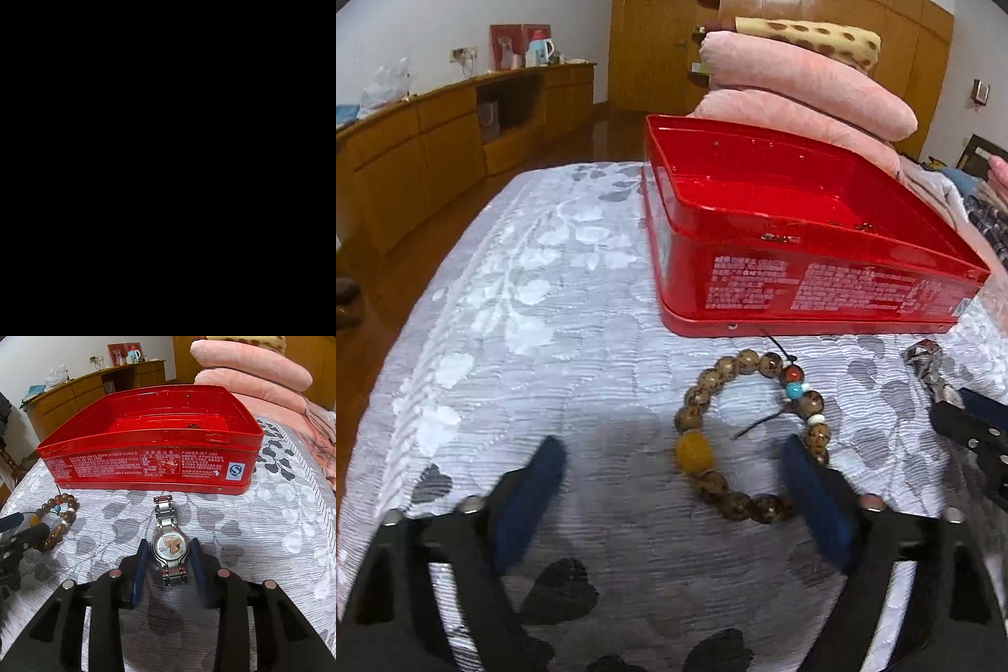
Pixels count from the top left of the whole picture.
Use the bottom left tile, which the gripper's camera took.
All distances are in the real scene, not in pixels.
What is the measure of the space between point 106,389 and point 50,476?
1799 millimetres

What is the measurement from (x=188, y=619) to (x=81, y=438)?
17.0 cm

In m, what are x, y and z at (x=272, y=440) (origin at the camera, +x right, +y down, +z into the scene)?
(0.181, -0.112, 0.217)

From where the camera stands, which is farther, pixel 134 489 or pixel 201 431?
pixel 134 489

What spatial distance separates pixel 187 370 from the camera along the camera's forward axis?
2684 millimetres

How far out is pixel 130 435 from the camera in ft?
0.377

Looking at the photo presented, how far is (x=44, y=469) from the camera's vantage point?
227 mm

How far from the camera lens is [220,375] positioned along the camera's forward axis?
1.895 ft

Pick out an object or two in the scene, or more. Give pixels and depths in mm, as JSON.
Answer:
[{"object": "white-and-grey patterned bedspread", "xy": [272, 530], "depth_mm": 122}, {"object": "silver watch", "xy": [170, 547], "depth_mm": 118}, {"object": "open red tin", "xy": [143, 465], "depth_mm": 139}]

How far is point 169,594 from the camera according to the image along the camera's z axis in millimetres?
101

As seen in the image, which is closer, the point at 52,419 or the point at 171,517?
the point at 171,517

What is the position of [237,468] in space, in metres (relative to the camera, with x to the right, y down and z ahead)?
(0.060, -0.031, 0.126)

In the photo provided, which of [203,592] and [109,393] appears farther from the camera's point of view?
[109,393]

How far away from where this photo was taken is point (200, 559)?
0.292ft

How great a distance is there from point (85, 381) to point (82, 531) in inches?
68.48

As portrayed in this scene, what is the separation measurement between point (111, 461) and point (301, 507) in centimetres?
20.7

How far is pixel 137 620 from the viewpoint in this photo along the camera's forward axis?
8.9 cm

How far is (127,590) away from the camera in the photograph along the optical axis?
0.066 meters
